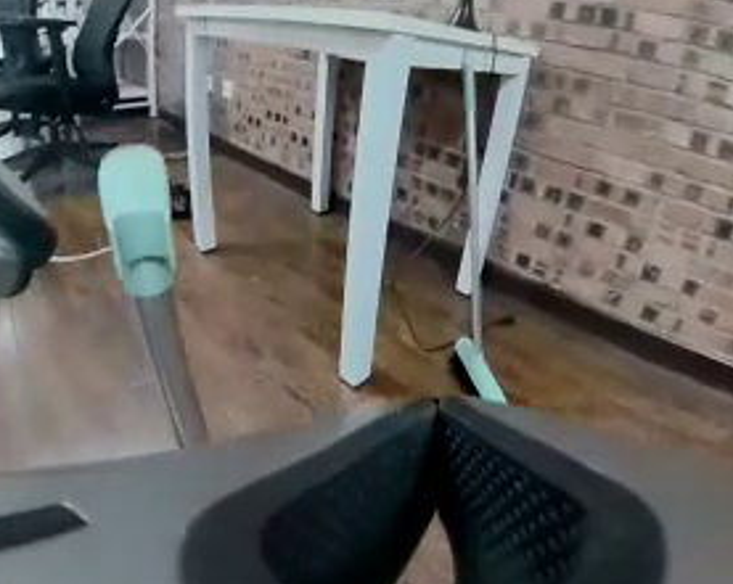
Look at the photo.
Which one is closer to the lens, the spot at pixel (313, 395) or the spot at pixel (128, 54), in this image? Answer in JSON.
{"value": "spot at pixel (313, 395)"}
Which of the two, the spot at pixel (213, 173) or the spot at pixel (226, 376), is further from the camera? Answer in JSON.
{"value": "spot at pixel (213, 173)"}
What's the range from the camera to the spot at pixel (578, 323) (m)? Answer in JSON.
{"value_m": 1.043}
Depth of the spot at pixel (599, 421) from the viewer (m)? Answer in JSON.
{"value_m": 0.811}
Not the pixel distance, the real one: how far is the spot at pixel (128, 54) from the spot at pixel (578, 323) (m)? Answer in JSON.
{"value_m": 3.261}
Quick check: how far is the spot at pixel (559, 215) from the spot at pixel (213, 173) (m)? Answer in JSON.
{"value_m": 1.514}
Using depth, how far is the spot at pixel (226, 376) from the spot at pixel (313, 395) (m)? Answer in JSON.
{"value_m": 0.194}
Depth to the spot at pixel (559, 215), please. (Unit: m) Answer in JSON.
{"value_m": 0.961}
